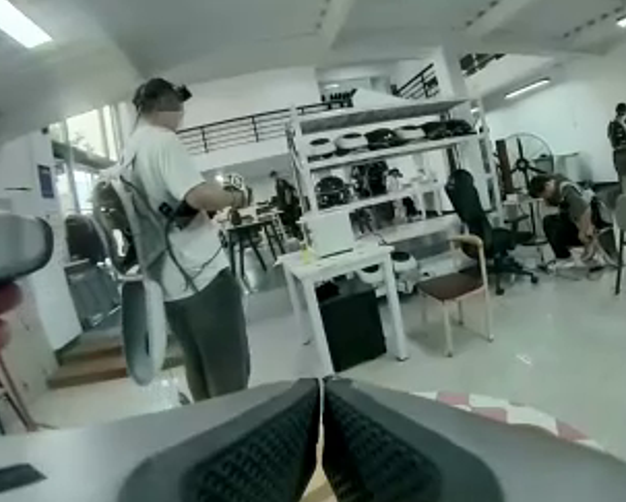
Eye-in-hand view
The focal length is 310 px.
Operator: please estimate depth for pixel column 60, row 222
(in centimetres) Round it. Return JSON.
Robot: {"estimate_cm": 353}
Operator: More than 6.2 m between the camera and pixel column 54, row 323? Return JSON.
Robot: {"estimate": false}
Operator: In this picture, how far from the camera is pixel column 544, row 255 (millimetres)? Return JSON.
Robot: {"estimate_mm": 2972}
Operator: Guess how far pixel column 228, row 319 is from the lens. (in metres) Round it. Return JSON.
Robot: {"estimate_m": 1.35}
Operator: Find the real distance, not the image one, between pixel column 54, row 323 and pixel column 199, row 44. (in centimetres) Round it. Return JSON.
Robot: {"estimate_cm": 307}
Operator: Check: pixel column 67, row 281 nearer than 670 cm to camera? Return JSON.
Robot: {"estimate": true}
